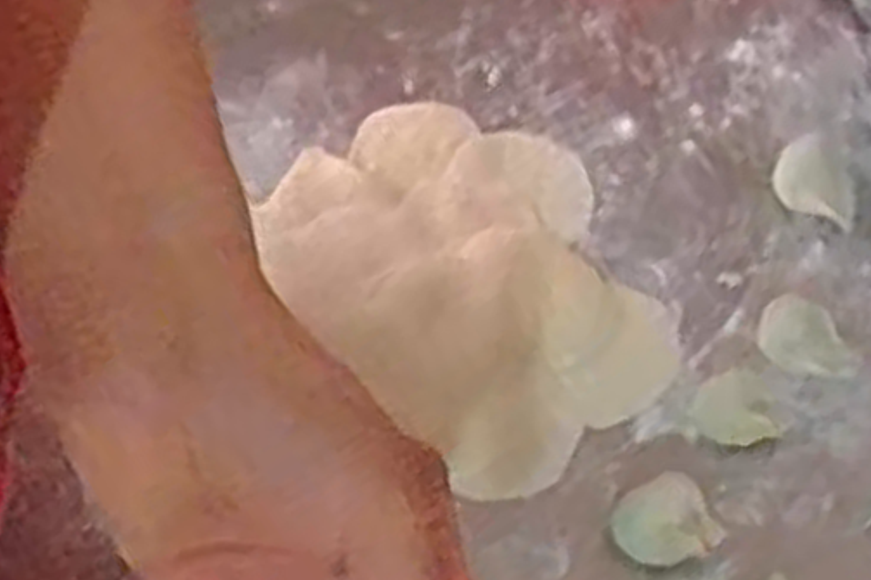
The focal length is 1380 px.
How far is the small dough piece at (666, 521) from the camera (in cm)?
53.2
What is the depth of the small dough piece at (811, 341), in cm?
56.9
